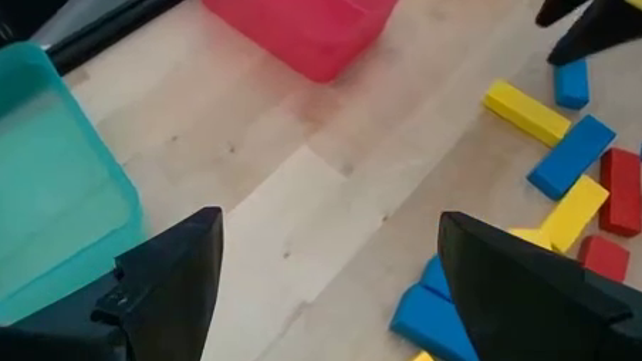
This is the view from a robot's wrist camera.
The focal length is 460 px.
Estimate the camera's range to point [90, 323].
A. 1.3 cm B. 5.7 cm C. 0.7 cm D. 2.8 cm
B
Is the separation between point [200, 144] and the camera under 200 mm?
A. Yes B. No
B
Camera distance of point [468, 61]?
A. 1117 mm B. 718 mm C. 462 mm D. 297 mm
C
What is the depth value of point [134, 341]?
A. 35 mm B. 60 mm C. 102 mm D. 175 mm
B
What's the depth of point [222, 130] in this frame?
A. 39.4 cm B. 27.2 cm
A
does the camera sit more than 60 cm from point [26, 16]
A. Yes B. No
A
